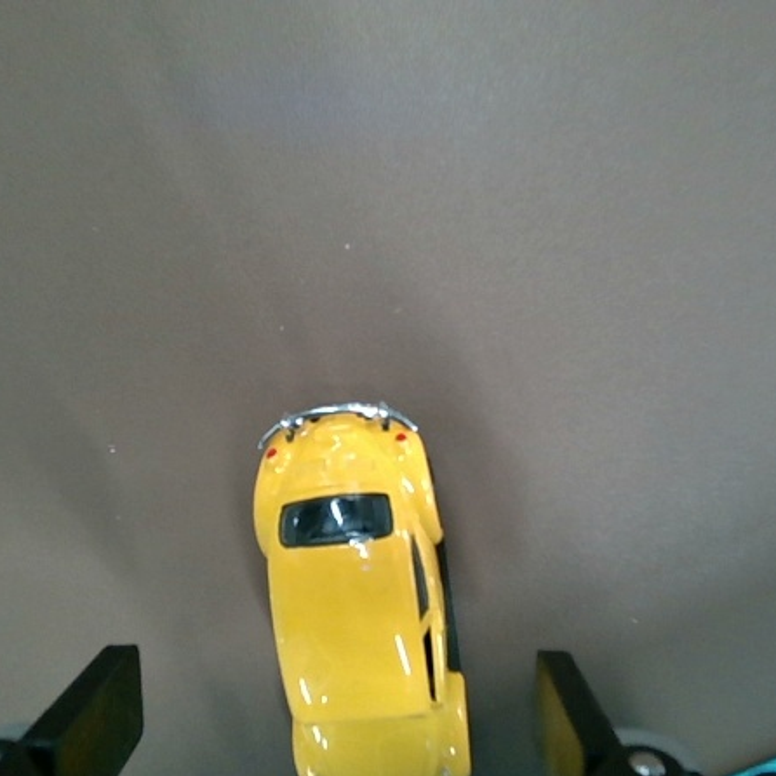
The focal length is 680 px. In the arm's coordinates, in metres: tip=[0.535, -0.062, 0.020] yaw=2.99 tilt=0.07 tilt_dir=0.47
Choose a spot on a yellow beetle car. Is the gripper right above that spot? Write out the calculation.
Yellow beetle car: pixel (357, 623)
Where the gripper would land: (344, 665)
Gap right in the picture ≈ 0.004 m
Gap up in the picture ≈ 0.014 m
Picture right, in the arm's axes = (cos(yaw), sin(yaw)) = (cos(2.99), sin(2.99)) = (-0.989, 0.151)
Picture up, in the arm's axes = (-sin(yaw), cos(yaw)) = (-0.151, -0.989)
Move = gap right · picture right + gap up · picture up = 0.004 · (-0.989, 0.151) + 0.014 · (-0.151, -0.989) = (-0.006, -0.013) m
Goal = tip + move = (0.535, -0.062) + (-0.006, -0.013) = (0.529, -0.075) m
Distance to move = √((-0.006)² + (-0.013)²) = 0.014 m
Lined up (within 0.02 m)? 0.014 < 0.02, so yes
